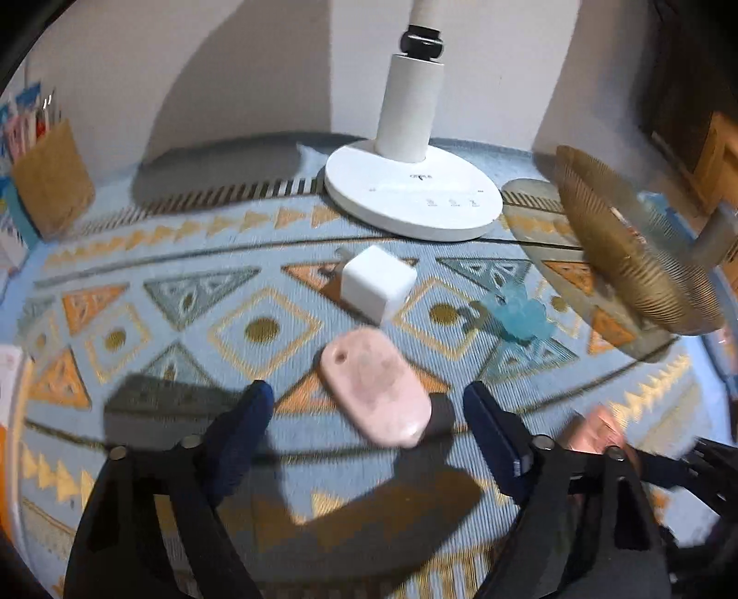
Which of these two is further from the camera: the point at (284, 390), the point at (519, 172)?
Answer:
point at (519, 172)
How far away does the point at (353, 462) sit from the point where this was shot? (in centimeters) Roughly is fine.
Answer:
11
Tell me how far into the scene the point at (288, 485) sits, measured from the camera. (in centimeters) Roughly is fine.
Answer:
10
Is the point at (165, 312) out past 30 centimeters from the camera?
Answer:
No.
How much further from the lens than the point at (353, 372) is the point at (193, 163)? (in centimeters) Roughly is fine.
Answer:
12
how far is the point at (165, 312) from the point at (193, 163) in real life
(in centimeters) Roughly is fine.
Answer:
20
